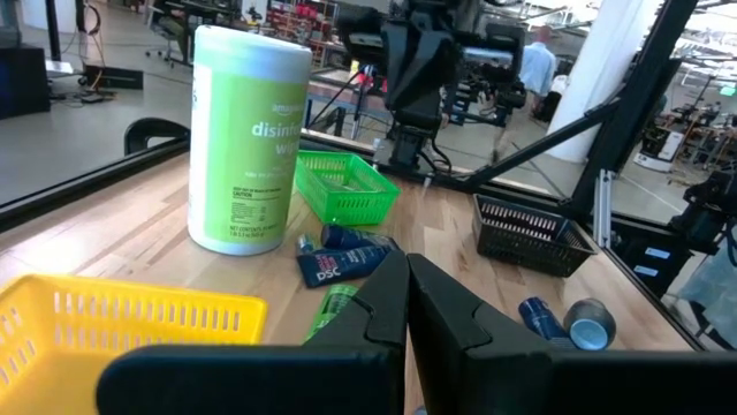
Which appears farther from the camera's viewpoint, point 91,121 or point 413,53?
point 91,121

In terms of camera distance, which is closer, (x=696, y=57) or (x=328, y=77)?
(x=328, y=77)

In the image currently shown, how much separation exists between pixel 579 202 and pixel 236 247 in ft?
2.196

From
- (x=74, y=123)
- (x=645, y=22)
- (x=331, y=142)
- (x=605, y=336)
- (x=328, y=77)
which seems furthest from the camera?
(x=645, y=22)

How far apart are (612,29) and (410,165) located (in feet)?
13.022

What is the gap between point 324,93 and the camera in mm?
1882

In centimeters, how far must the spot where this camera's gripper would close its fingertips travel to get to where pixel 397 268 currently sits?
1.9

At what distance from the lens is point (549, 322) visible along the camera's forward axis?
14.68 inches

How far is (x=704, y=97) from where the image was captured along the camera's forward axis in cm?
383.0

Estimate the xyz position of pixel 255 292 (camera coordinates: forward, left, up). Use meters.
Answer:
(0.357, 0.111, -0.078)

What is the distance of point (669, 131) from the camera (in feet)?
13.118

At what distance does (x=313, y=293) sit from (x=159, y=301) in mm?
151

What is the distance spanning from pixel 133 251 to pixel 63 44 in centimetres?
538.7

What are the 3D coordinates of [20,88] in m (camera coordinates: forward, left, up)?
(2.978, 2.821, 0.990)

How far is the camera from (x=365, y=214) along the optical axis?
1.718ft

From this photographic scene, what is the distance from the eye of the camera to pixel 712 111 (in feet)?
12.550

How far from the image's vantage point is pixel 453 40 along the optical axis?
1.107ft

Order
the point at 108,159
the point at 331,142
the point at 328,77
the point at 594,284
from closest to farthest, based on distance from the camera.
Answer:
the point at 594,284, the point at 331,142, the point at 328,77, the point at 108,159

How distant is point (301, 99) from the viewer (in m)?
0.362

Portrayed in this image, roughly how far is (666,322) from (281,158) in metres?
0.518

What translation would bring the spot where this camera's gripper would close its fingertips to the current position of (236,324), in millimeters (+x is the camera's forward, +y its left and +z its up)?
(153, 105, -61)

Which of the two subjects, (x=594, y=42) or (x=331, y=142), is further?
(x=594, y=42)

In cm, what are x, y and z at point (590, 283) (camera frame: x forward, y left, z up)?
(52.9, -31.3, -10.2)

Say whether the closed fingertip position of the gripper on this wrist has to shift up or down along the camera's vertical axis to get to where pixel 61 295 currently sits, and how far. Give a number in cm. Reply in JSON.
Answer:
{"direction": "down", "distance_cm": 3.6}

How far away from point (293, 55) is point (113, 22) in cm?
635.8

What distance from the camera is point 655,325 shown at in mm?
460

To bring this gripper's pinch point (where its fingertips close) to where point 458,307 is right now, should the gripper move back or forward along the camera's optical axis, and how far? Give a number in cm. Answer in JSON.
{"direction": "back", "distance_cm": 3.8}
